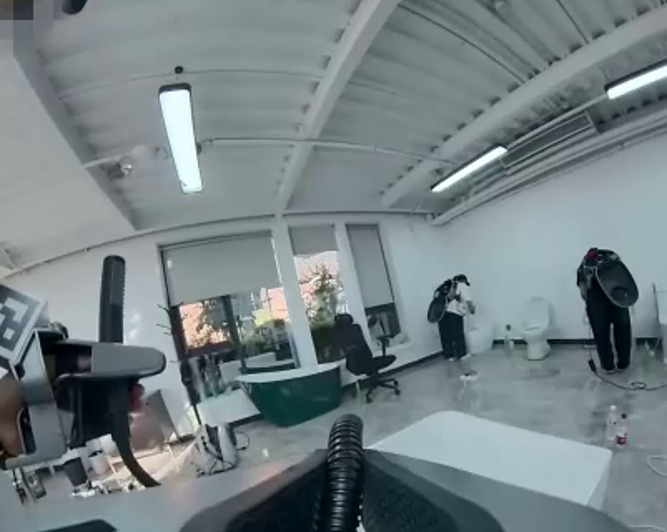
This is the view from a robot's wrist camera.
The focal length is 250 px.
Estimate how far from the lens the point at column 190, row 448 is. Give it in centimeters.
219.9 centimeters.
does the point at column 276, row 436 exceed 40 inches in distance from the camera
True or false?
True.
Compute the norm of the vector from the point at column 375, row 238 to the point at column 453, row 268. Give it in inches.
65.1 inches.
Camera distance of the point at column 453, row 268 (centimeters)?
455.7 centimeters.
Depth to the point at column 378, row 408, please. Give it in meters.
2.426 meters.
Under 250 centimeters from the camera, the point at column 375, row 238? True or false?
False.
